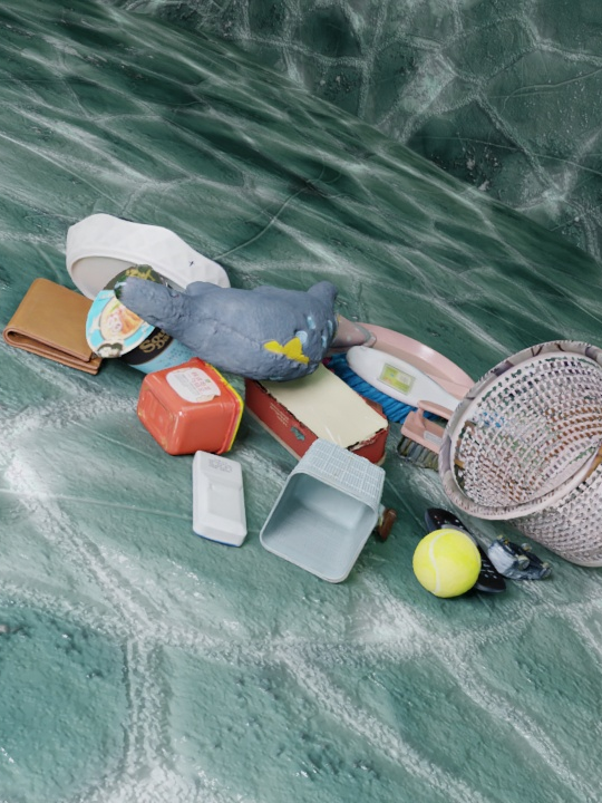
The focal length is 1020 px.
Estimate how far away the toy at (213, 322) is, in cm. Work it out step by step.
Endpoints: (116, 294), (335, 300)
Physical size ~ 22.8 cm
Size in pixels = sqrt((335 - 116)**2 + (300 - 294)**2) = 219 px
Depth = focal length * physical size / size in pixels = 1020 * 22.8 / 219 = 106.2 cm
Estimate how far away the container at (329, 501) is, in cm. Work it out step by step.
Endpoints: (355, 454), (295, 565)
Physical size ~ 12.1 cm
Size in pixels = sqrt((355 - 295)**2 + (565 - 454)**2) = 126 px
Depth = focal length * physical size / size in pixels = 1020 * 12.1 / 126 = 98.0 cm
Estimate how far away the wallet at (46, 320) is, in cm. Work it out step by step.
Endpoints: (5, 326), (102, 362)
Physical size ~ 11.5 cm
Size in pixels = sqrt((102 - 5)**2 + (362 - 326)**2) = 103 px
Depth = focal length * physical size / size in pixels = 1020 * 11.5 / 103 = 113.9 cm
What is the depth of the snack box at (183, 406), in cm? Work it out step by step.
Endpoints: (136, 407), (243, 407)
Physical size ~ 10.8 cm
Size in pixels = 243 - 136 = 107 px
Depth = focal length * physical size / size in pixels = 1020 * 10.8 / 107 = 103.0 cm
